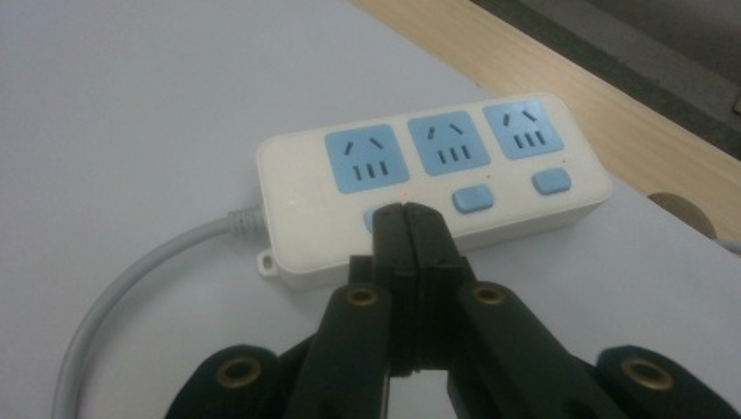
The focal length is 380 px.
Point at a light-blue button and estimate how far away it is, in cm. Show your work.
Position in the image: (472, 198)
Endpoints: (455, 203), (491, 194)
Apparent size = √((491 - 455)² + (203 - 194)²) = 37 px
Physical size ≈ 1.8 cm
Distance from the camera = focal length · physical size / apparent size = 380 · 1.8 / 37 = 18.5 cm
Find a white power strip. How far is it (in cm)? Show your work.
Position in the image: (491, 161)
Endpoints: (266, 217), (594, 157)
Apparent size = √((594 - 266)² + (217 - 157)²) = 333 px
Physical size ≈ 16.5 cm
Distance from the camera = focal length · physical size / apparent size = 380 · 16.5 / 333 = 18.8 cm
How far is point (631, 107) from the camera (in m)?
0.28
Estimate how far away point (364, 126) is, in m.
0.19
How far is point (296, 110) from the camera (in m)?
0.23
